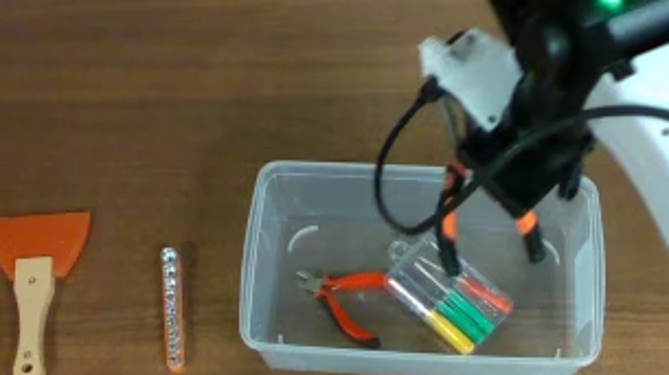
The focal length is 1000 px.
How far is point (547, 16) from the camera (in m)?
0.54
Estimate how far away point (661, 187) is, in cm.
52.5
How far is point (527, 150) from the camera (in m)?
0.67
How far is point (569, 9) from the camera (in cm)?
52.2
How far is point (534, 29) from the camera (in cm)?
53.9
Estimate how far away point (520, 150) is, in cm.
67.5
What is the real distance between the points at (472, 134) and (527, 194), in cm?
5.6
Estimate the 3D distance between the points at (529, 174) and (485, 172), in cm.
3.1
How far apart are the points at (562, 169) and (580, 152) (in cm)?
2.0
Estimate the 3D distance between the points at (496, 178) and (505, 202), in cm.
1.8
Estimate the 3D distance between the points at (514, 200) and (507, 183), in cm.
1.3
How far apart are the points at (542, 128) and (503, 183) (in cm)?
5.9
